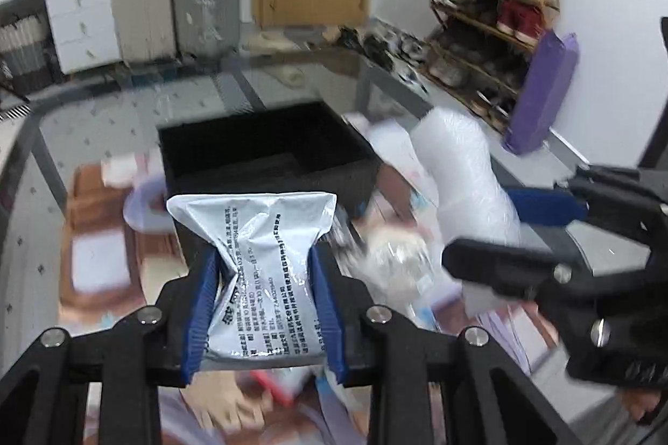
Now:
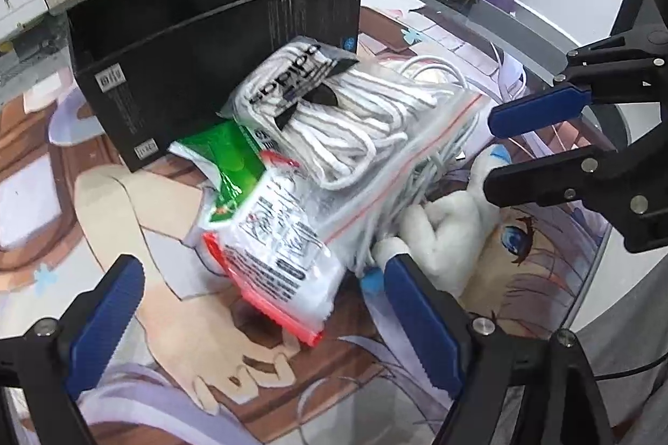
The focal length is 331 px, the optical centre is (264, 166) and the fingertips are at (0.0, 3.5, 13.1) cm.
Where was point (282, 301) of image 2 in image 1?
[269, 377]
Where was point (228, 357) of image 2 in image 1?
[227, 401]
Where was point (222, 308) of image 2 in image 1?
[231, 371]
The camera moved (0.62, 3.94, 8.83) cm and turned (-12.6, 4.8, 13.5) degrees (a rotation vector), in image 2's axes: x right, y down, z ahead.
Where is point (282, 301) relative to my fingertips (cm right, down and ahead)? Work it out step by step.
Match in image 1: (269, 377)
Lens distortion: too large to triangulate
Depth ≈ 11.3 cm
Right of the camera ≈ 0.6 cm
Down from the camera ≈ 4.9 cm
Offset = (right, down, depth) - fingertips = (0.6, 4.9, 11.3) - (0.0, 3.5, 13.1) = (0.6, 1.4, -1.8) cm
Is that point where the fingertips would close? yes
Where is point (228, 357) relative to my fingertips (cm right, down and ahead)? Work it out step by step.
Match in image 1: (227, 401)
Lens distortion: too large to triangulate
Depth ≈ 11.9 cm
Right of the camera ≈ -1.5 cm
Down from the camera ≈ 7.8 cm
Offset = (right, down, depth) - fingertips = (-1.5, 7.8, 11.9) - (0.0, 3.5, 13.1) = (-1.5, 4.3, -1.2) cm
Is that point where the fingertips would close? no
